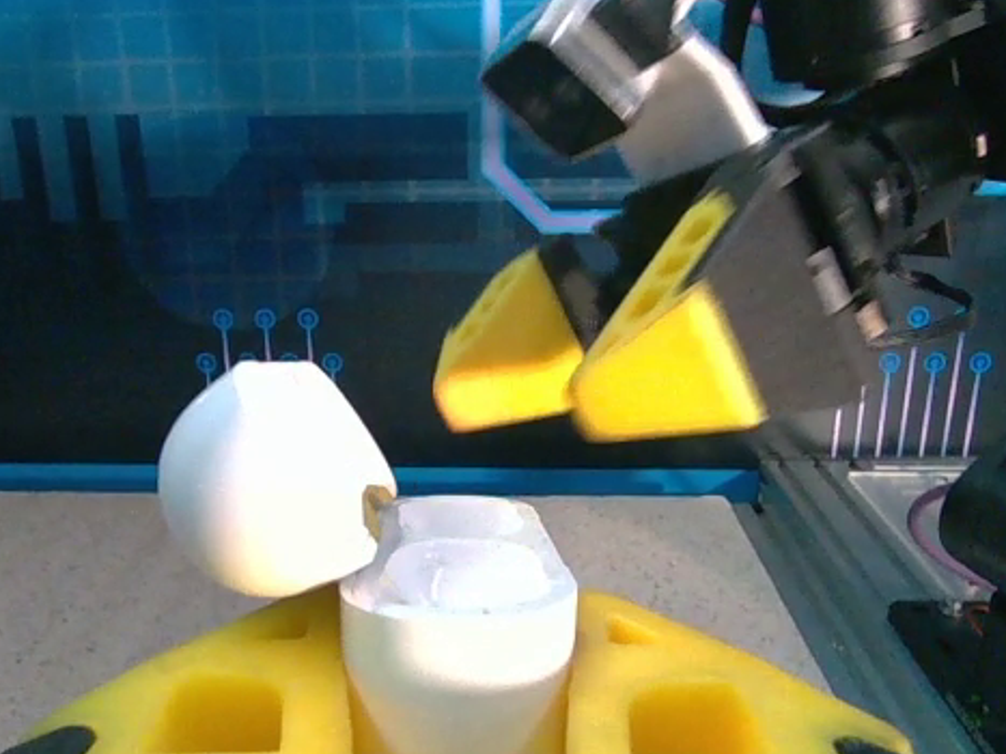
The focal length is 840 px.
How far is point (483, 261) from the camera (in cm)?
68.3
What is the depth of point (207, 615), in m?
0.525
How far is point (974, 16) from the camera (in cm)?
26.3
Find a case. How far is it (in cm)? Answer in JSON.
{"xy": [459, 649], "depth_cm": 6.6}
